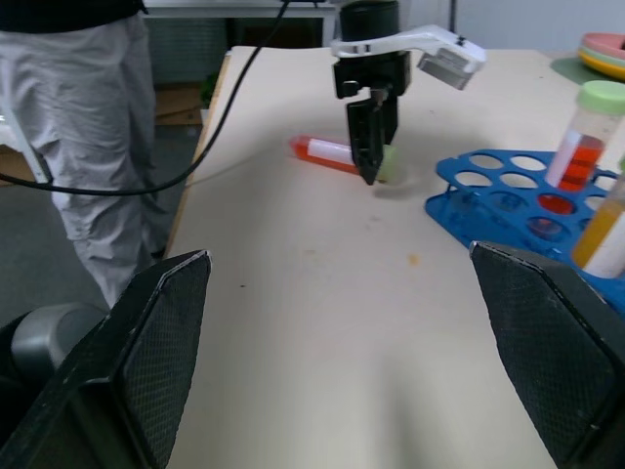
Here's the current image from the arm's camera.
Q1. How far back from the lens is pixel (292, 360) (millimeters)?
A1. 236

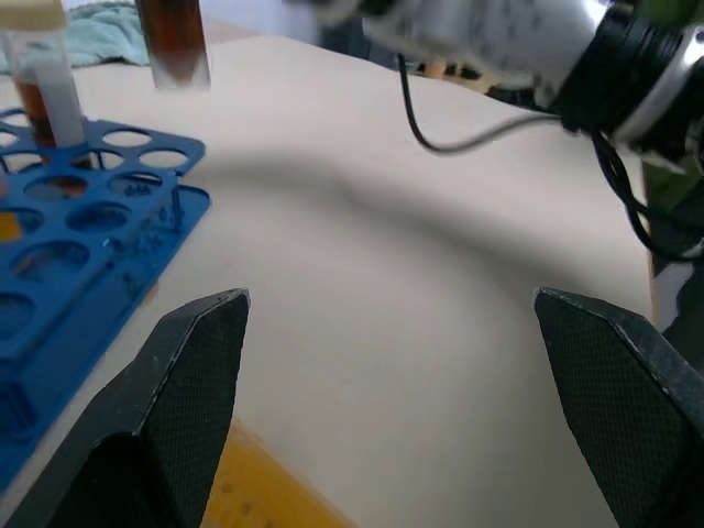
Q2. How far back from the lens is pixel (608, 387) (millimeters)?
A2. 73

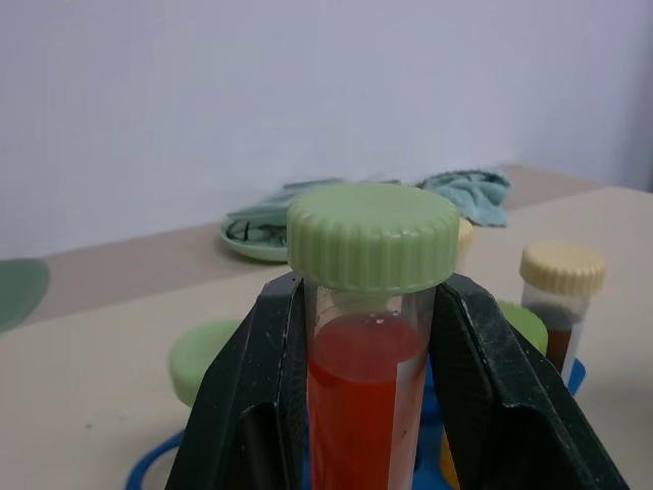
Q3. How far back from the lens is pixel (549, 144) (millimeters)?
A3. 874

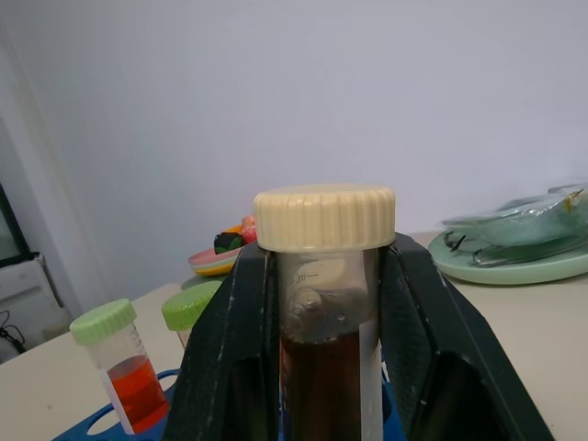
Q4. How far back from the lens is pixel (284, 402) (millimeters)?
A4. 91

